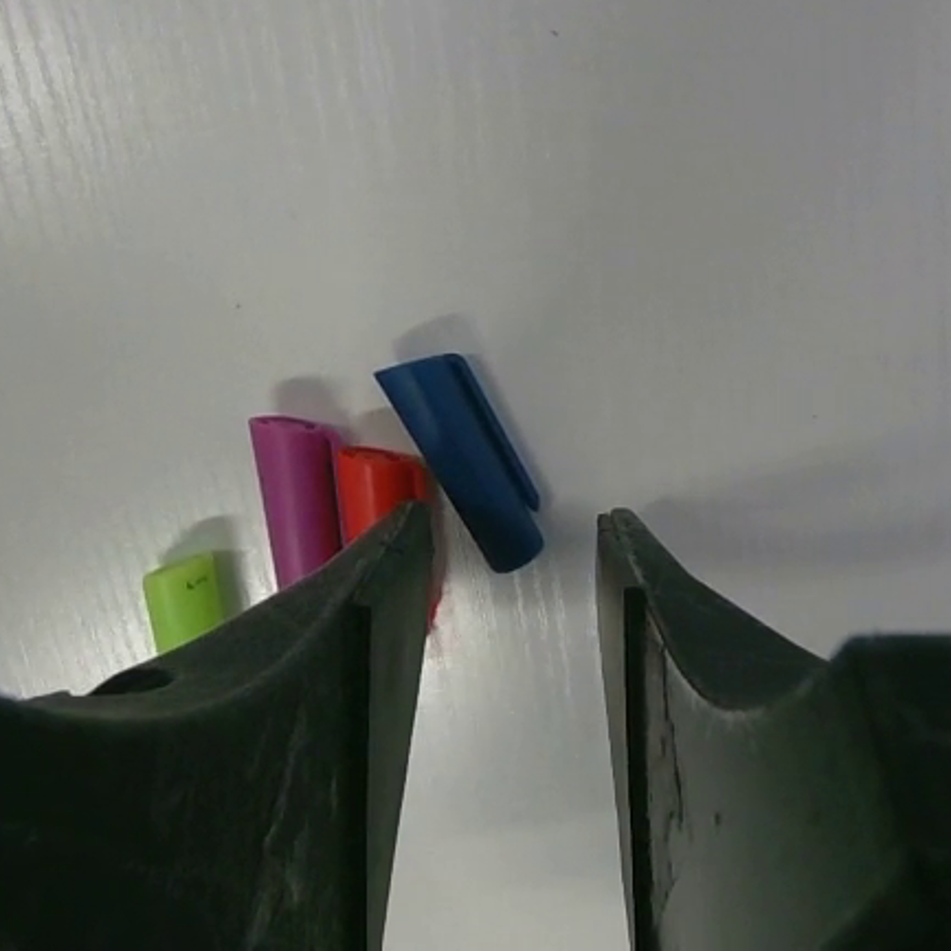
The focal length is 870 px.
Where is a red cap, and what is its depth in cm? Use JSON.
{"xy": [374, 490], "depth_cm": 15.1}
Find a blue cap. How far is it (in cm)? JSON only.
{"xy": [466, 457], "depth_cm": 15.0}
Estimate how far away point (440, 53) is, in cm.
14.0
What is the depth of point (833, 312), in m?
0.150
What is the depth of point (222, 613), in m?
0.164
